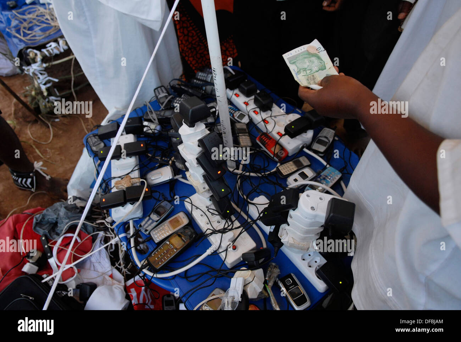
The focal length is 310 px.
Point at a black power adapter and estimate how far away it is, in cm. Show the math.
Pixel: (304, 124)
Edge pixels: (285, 133), (322, 116)
Size in the image = sqrt((322 - 285)**2 + (133 - 116)**2) = 41 px
True size ~ 8.0 cm
Depth = focal length * true size / size in the image = 310 * 8.0 / 41 = 60.5 cm
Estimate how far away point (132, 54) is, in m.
0.733
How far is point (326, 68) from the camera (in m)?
0.515
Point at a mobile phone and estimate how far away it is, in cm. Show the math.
Pixel: (171, 247)
Edge pixels: (150, 266), (193, 229)
Size in the image = sqrt((193 - 150)**2 + (266 - 229)**2) = 57 px
True size ~ 9.5 cm
Depth = focal length * true size / size in the image = 310 * 9.5 / 57 = 51.7 cm
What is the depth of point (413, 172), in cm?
28.9
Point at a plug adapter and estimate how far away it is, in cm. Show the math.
Pixel: (339, 216)
Edge pixels: (339, 198), (339, 234)
Size in the image = 234 - 198 = 36 px
True size ~ 4.7 cm
Depth = focal length * true size / size in the image = 310 * 4.7 / 36 = 40.5 cm
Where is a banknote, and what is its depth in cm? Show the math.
Pixel: (310, 64)
Edge pixels: (284, 53), (337, 74)
Size in the image = sqrt((337 - 284)**2 + (74 - 53)**2) = 57 px
True size ~ 9.6 cm
Depth = focal length * true size / size in the image = 310 * 9.6 / 57 = 52.2 cm
